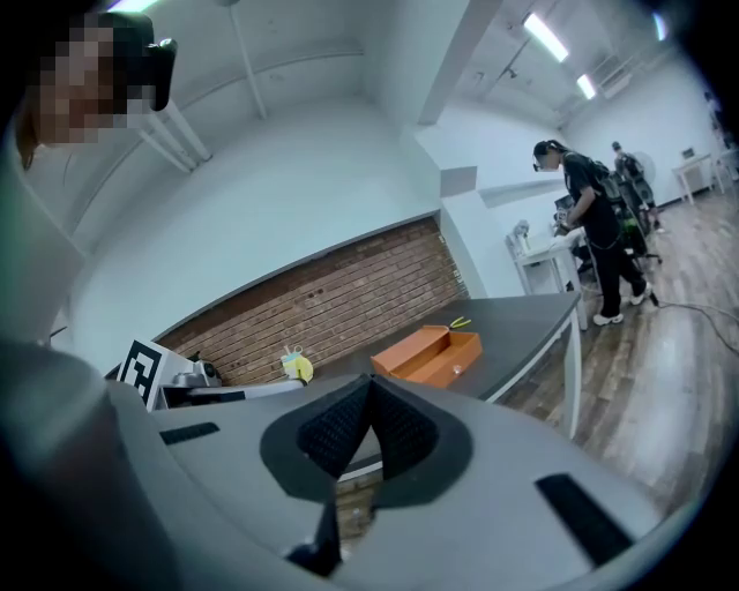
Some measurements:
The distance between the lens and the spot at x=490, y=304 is 73.3 cm.
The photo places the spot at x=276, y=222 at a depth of 105.8 cm.
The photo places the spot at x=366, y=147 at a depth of 120.2 cm.
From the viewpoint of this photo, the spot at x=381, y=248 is 127.3 cm away.
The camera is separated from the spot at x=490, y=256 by 117.5 cm.
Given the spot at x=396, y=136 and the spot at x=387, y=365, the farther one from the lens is the spot at x=396, y=136.
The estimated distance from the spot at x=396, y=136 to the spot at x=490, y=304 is 160.1 cm.
